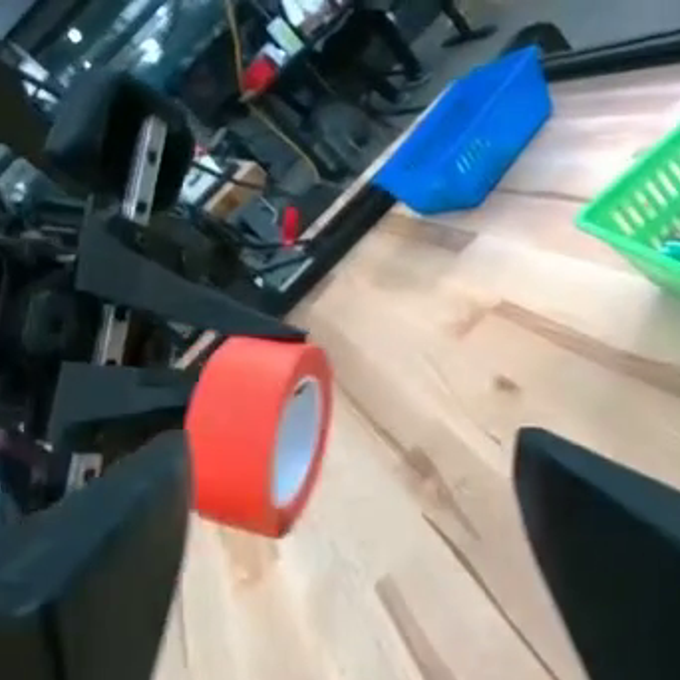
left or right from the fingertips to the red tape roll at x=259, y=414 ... Left
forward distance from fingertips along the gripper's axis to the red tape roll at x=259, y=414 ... 3.4 centimetres
